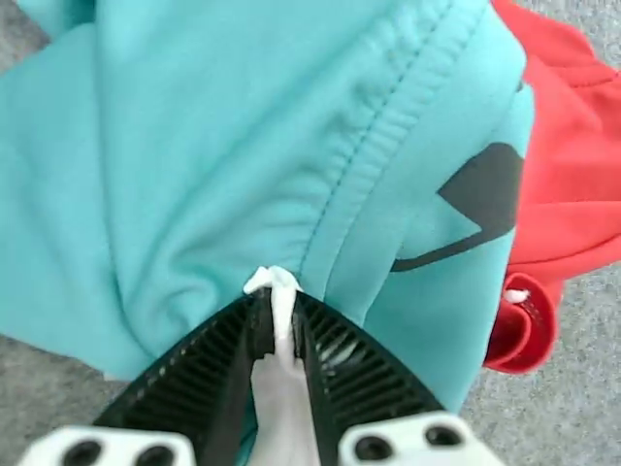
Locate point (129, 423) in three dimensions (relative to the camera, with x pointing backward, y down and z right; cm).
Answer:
(-7.9, 3.4, -3.0)

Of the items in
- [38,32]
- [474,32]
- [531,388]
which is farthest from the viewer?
[531,388]

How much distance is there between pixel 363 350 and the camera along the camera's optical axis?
9.8 cm

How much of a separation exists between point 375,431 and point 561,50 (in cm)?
16.2

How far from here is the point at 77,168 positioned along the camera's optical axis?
0.116 metres

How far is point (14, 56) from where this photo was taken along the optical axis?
123 millimetres

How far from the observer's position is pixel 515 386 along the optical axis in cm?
19.1

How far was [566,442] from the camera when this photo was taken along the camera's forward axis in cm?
20.3

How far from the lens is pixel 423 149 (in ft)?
0.368

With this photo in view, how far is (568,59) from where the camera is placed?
16.8 centimetres

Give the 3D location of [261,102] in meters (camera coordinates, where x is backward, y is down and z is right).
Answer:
(-0.112, -0.032, -0.010)

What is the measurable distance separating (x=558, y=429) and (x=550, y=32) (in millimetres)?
170

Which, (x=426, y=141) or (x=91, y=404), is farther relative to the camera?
(x=91, y=404)

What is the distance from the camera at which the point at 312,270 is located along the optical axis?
0.395ft

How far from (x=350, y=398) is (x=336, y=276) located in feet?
0.134

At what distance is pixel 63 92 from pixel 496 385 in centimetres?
19.1

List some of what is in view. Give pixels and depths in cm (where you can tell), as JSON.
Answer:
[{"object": "white shirt", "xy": [278, 373], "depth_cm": 12.1}, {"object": "red shirt", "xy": [572, 146], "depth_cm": 15.1}, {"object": "teal shirt", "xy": [195, 146]}]
